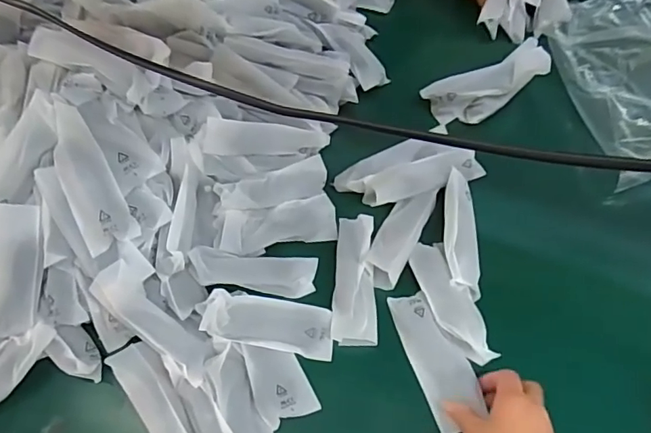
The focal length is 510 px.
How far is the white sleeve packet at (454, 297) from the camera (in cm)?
54.8
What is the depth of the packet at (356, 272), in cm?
57.5
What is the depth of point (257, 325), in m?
0.531
